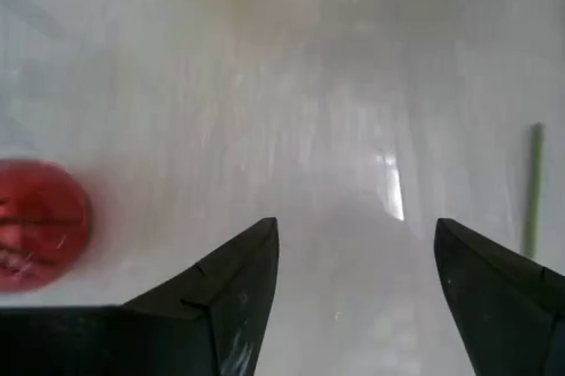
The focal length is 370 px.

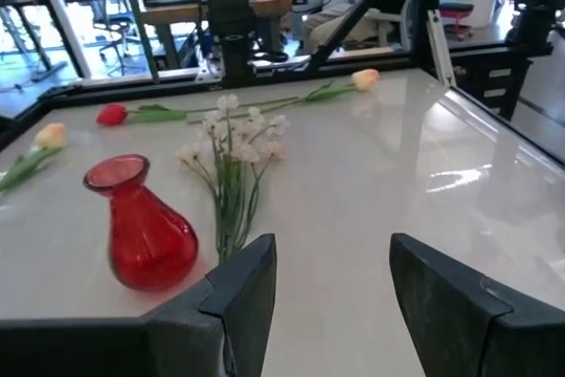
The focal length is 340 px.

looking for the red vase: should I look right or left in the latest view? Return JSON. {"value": "left"}
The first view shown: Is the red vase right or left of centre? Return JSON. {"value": "left"}
